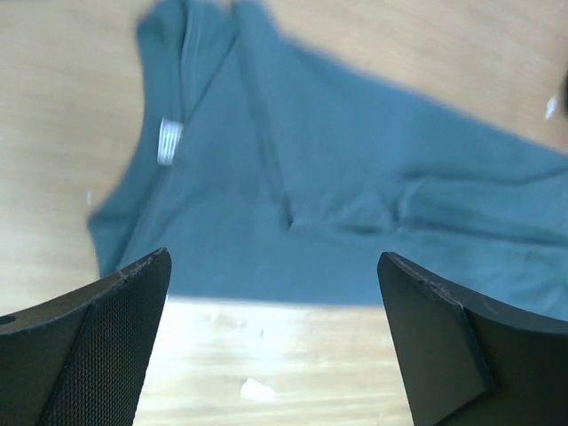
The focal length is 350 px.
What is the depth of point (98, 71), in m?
0.253
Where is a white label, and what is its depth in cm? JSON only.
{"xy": [170, 129], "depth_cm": 27.4}
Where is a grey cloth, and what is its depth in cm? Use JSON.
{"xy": [314, 168], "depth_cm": 32.2}
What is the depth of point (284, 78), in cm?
30.6
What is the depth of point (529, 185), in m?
0.442
